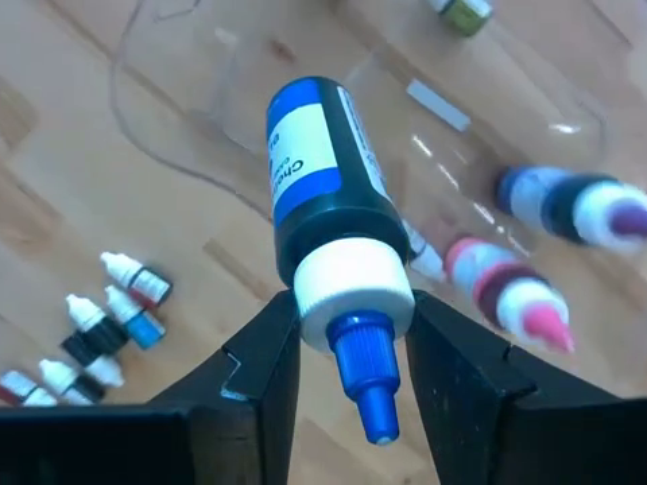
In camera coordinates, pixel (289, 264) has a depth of 11 centimeters.
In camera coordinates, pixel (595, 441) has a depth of 5 centimeters.
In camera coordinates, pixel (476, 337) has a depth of 8 centimeters.
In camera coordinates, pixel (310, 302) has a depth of 10 centimeters.
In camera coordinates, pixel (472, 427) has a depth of 7 centimeters.
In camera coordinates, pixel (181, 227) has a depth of 29 centimeters.
